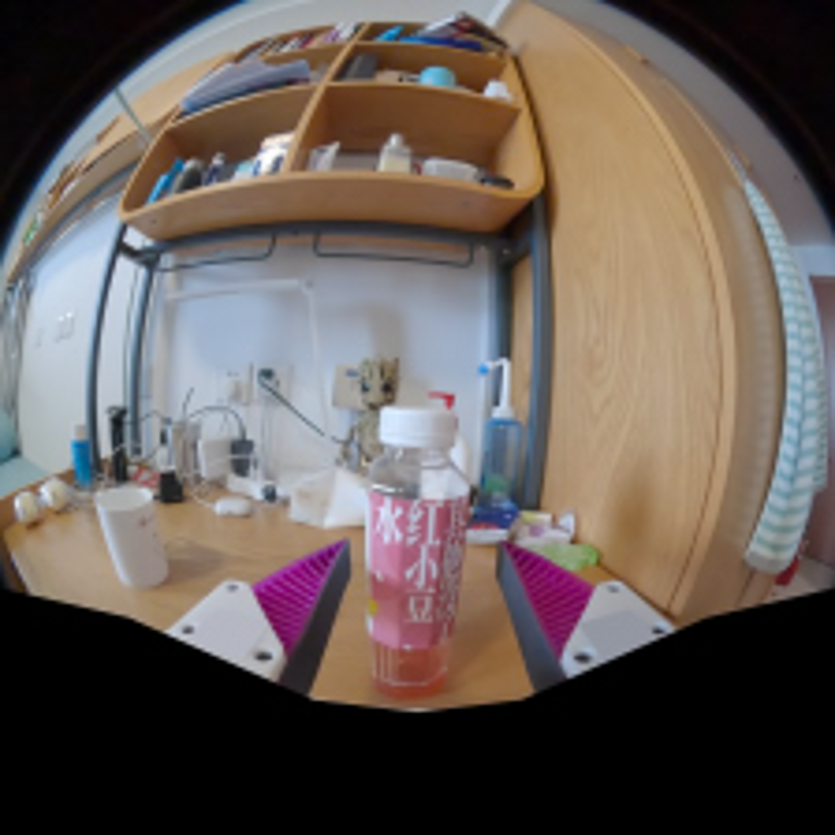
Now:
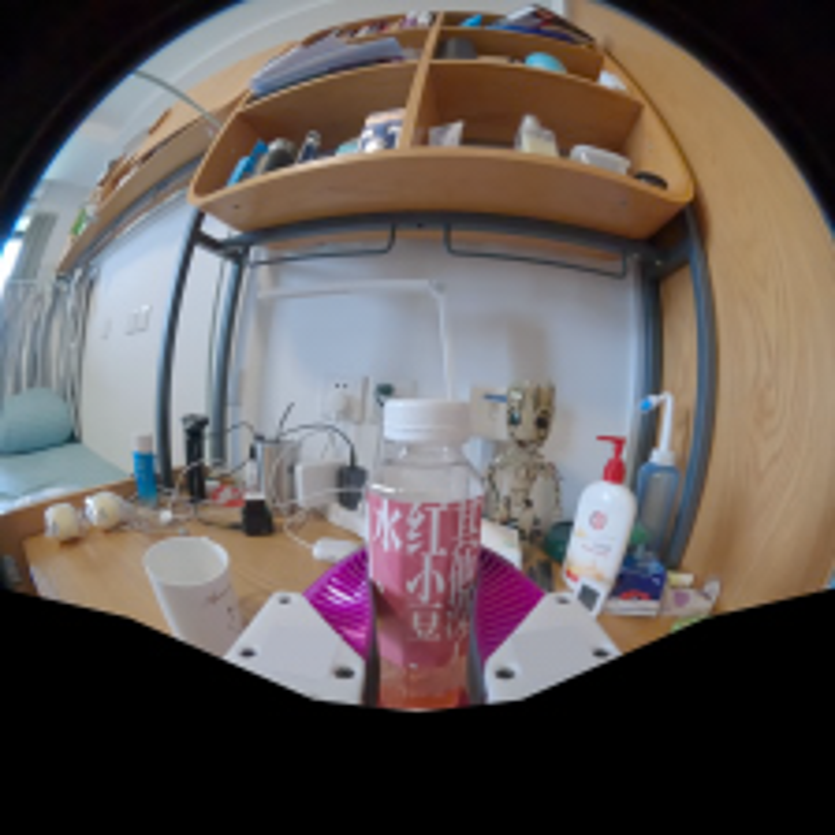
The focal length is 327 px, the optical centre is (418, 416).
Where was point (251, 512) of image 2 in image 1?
[165, 483]
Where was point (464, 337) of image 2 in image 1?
[331, 325]
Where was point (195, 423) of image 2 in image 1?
[117, 412]
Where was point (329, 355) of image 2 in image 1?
[222, 347]
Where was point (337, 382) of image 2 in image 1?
[229, 371]
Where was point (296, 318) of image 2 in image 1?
[195, 316]
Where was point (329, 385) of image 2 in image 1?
[222, 374]
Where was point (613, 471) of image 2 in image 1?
hidden
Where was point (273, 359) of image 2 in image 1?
[177, 354]
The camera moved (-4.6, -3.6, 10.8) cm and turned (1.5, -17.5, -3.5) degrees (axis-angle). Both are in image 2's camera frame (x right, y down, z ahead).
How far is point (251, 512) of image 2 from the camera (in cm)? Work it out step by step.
In image 1: (165, 483)
Lens distortion: too large to triangulate
Depth by eye ≈ 40.4 cm
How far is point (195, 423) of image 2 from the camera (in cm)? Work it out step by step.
In image 1: (117, 412)
Lens distortion: too large to triangulate
Depth by eye ≈ 44.8 cm
